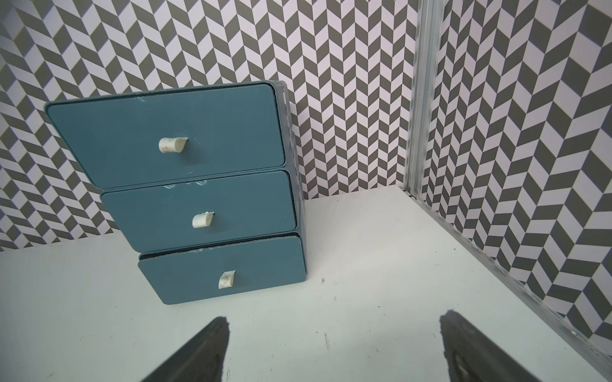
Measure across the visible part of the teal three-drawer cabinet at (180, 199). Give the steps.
Actual size ≈ 22.5 cm
Endpoints: (165, 90), (195, 299)
Size in pixels = sqrt((195 - 165)^2 + (299 - 90)^2) = 211 px
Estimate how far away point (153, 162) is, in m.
0.189
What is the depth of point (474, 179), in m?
0.361
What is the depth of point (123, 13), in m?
0.324
